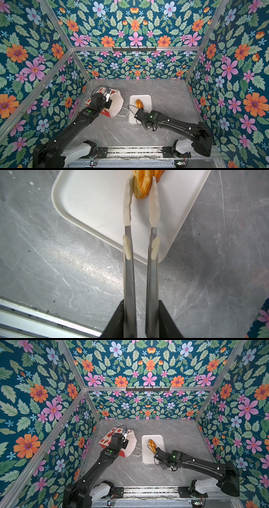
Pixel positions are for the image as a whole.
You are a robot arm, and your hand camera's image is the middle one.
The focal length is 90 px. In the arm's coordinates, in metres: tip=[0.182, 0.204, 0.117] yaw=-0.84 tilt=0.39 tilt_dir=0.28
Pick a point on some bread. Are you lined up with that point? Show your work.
Bread: at (143, 185)
Going straight down, the gripper lands at: (139, 305)
Offset right in the picture ≈ 0.017 m
Offset up in the picture ≈ 0.134 m
Picture right, in the arm's axes = (cos(yaw), sin(yaw)) = (cos(-0.84), sin(-0.84)) = (0.667, -0.745)
Picture up, in the arm's axes = (-sin(yaw), cos(yaw)) = (0.745, 0.667)
Move = offset right × picture right + offset up × picture up = 0.017 × (0.667, -0.745) + 0.134 × (0.745, 0.667) = (0.111, 0.077) m
Target = tip + move = (0.182, 0.204) + (0.111, 0.077) = (0.293, 0.281) m
Length of the move = √(0.111² + 0.077²) = 0.135 m
Lined up (within 0.02 m)? 0.135 ≥ 0.02, so no
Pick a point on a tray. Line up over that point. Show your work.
Tray: at (94, 206)
Going straight down, the gripper lands at: (139, 305)
Offset right in the picture ≈ -0.062 m
Offset up in the picture ≈ 0.116 m
Picture right, in the arm's axes = (cos(yaw), sin(yaw)) = (cos(-0.84), sin(-0.84)) = (0.667, -0.745)
Picture up, in the arm's axes = (-sin(yaw), cos(yaw)) = (0.745, 0.667)
Move = offset right × picture right + offset up × picture up = -0.062 × (0.667, -0.745) + 0.116 × (0.745, 0.667) = (0.045, 0.124) m
Target = tip + move = (0.182, 0.204) + (0.045, 0.124) = (0.227, 0.328) m
Length of the move = √(0.045² + 0.124²) = 0.132 m
Lined up before the move (within 0.02 m)? 0.132 ≥ 0.02, so no
